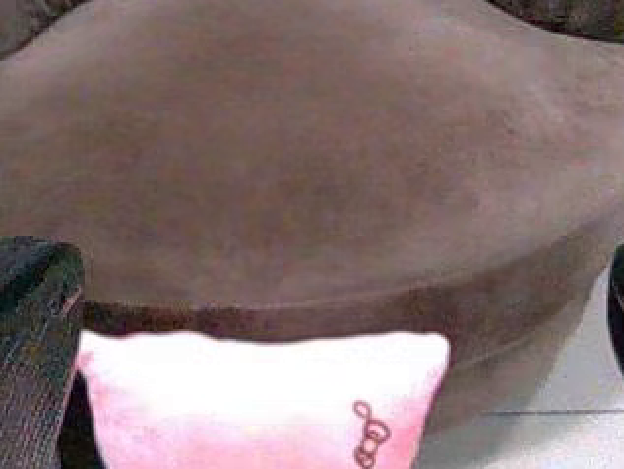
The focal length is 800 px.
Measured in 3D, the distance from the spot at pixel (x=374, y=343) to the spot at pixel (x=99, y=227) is 23.9 centimeters.
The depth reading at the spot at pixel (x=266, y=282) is 63.8 centimeters.
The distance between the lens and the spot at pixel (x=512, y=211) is 67.0 centimeters.
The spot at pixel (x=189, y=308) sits 64.2 centimeters from the camera.
